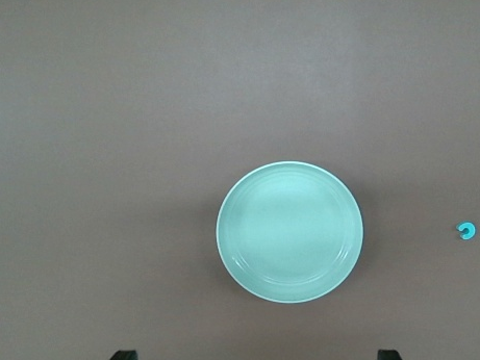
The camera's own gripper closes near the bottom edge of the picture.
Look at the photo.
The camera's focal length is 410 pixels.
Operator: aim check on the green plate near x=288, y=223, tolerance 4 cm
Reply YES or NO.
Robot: YES.
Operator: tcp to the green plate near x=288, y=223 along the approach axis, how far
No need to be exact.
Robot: I'd say 0.40 m.
